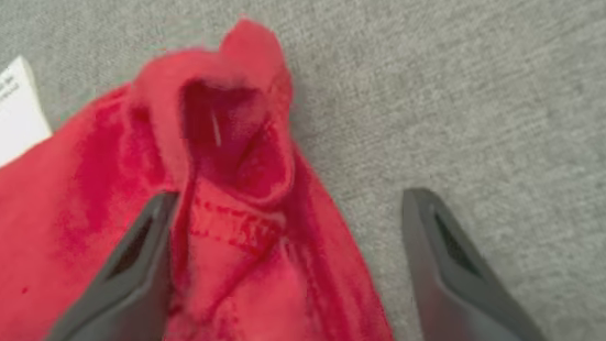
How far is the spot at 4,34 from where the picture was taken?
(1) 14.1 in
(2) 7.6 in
2
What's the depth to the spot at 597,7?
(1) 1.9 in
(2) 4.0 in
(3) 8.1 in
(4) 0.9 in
2
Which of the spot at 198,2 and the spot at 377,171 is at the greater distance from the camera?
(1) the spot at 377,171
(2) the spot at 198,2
2
